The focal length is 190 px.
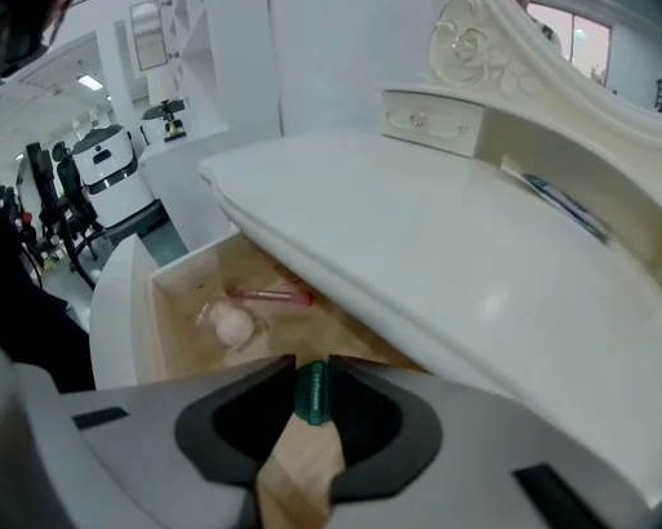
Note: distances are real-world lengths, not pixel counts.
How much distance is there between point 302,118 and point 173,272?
0.760m

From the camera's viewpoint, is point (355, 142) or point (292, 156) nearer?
point (292, 156)

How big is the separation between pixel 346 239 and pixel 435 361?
0.070 metres

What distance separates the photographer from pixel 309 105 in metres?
0.589

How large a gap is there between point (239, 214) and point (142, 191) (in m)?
2.034

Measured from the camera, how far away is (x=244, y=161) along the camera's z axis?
217 millimetres

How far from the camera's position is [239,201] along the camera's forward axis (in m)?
0.133

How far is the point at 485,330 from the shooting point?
6.9cm

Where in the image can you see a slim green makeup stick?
[310, 395]

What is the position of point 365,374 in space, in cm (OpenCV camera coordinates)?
(1.7, 5.0, 8.2)

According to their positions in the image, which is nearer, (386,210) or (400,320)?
(400,320)

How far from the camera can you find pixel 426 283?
0.084m

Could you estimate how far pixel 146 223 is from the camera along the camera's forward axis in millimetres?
1338

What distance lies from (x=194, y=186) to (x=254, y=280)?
0.688 metres

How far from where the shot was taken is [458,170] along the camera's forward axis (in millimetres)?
196

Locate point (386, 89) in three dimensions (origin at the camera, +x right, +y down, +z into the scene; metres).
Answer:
(0.100, -0.287, 0.253)

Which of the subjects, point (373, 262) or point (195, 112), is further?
point (195, 112)

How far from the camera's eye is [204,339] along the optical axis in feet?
0.608
